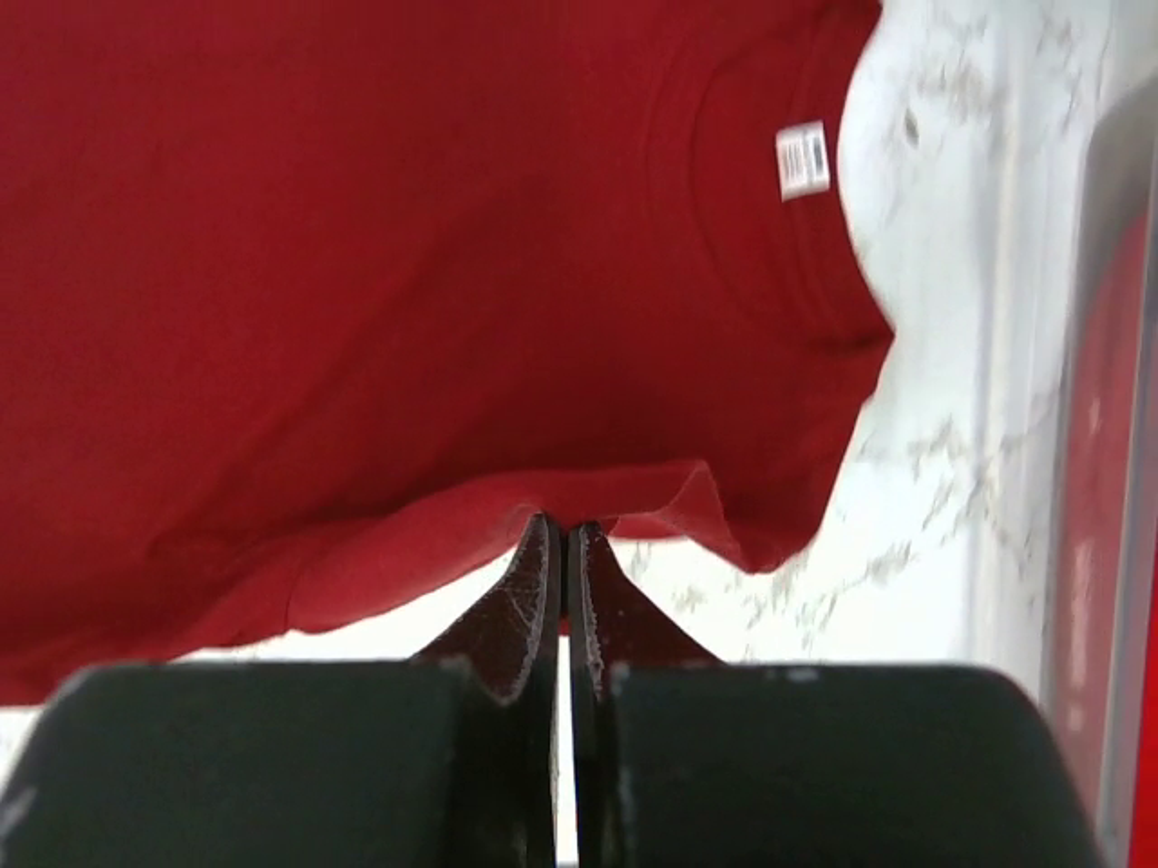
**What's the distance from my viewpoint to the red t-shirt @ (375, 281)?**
Around 327 millimeters.

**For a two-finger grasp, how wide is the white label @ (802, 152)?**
Around 22 millimeters.

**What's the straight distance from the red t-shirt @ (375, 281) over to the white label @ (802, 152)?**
Around 203 millimeters.

